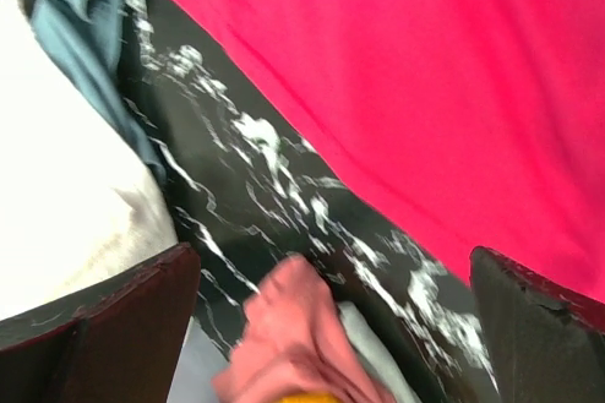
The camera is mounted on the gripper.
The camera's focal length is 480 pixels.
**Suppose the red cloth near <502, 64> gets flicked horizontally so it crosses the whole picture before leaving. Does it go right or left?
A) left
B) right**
A

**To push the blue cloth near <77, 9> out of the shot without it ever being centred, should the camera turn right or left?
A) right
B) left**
A

